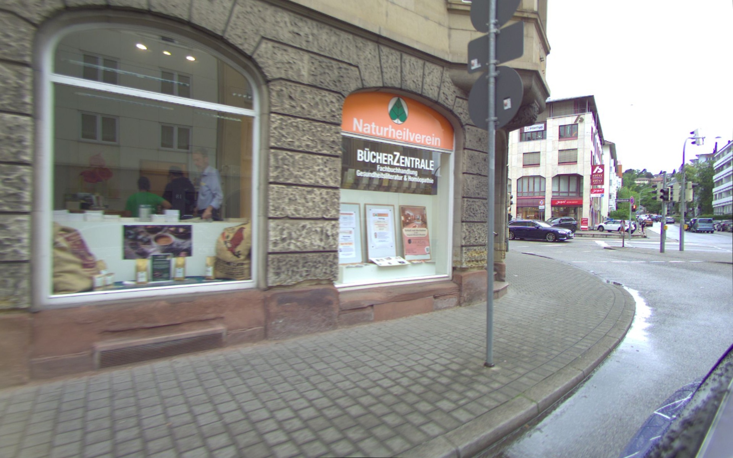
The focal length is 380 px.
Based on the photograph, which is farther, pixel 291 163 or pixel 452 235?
pixel 452 235

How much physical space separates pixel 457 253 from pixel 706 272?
9.15 meters

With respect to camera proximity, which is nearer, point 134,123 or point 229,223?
point 229,223

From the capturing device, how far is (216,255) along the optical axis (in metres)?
4.45

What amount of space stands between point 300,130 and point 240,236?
1374 mm

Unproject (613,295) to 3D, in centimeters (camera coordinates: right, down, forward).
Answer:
(481, 130, 723)

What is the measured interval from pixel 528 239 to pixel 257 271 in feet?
81.3

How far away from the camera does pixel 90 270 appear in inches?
143

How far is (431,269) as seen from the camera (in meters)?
6.22

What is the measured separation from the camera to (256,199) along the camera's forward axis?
14.4 feet

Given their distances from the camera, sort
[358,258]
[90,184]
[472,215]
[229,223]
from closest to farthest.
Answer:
[229,223] < [358,258] < [472,215] < [90,184]

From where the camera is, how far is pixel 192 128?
27.2 ft

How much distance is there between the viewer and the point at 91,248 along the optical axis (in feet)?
13.0

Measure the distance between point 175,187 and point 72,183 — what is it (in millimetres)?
2980

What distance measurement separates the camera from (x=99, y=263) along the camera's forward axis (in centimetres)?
385

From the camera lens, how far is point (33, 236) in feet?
10.3

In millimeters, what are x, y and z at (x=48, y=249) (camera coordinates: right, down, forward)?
(-2759, 205, 3336)

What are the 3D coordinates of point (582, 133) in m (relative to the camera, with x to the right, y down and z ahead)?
(27.19, -10.80, 46.78)

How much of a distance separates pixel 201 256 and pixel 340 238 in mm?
1897

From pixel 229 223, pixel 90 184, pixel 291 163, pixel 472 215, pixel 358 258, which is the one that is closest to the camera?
pixel 291 163

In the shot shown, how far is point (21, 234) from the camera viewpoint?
3.07m

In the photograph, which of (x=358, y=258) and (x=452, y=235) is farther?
(x=452, y=235)

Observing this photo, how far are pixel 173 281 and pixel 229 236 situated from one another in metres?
0.79
